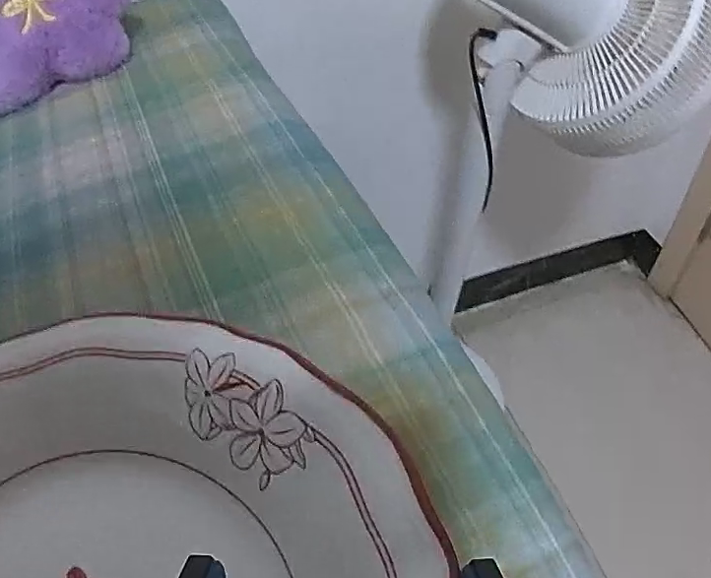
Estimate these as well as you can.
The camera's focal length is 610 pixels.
How much distance separates the camera from the spot at pixel (x=553, y=299)? Answer: approx. 47.9 inches
How much distance separates the camera from the spot at pixel (x=220, y=120)? Answer: approx. 14.3 inches
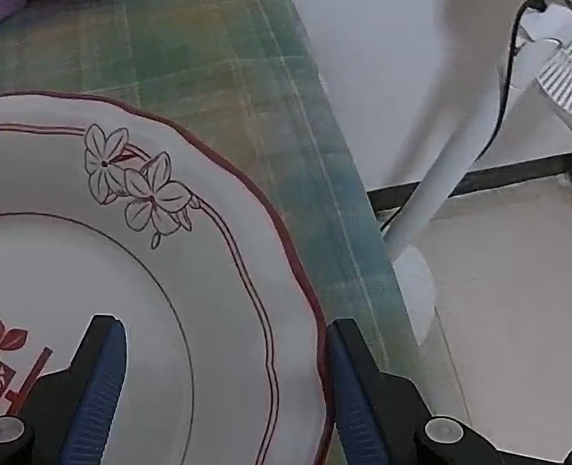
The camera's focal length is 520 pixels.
How much distance separates the camera from the spot at pixel (x=505, y=216)? Answer: approx. 42.6 inches
How much distance separates the camera from the spot at pixel (x=194, y=35)? Answer: approx. 10.0 inches
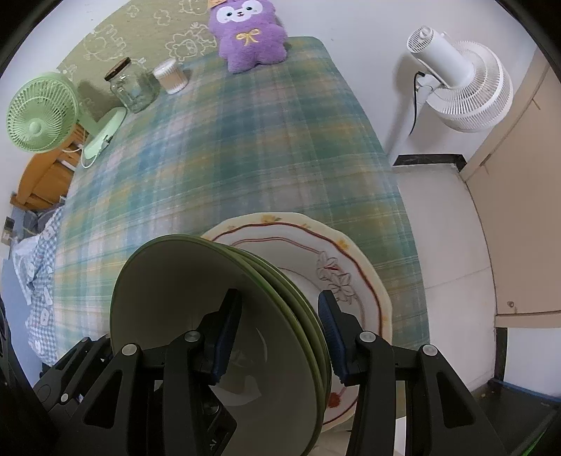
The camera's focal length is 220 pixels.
How much distance separates the camera from the spot at pixel (x=434, y=317)? Answer: approx. 29.8 inches
How much distance separates the camera from the spot at pixel (x=350, y=76)? Answer: approx. 19.0 inches
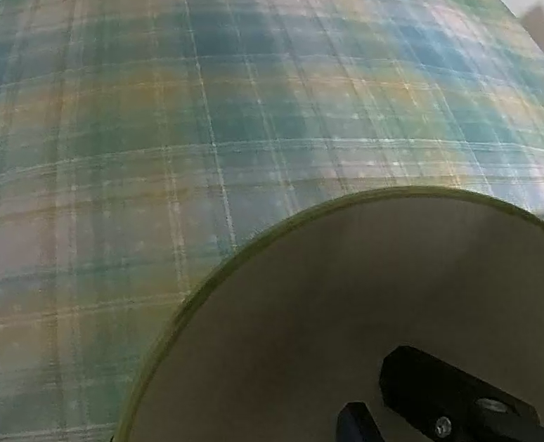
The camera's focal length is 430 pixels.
How much distance separates the camera from the spot at pixel (x=490, y=359)? Answer: approx. 4.3 inches
How much distance separates the camera from the spot at pixel (x=41, y=336)? Answer: approx. 6.2 inches
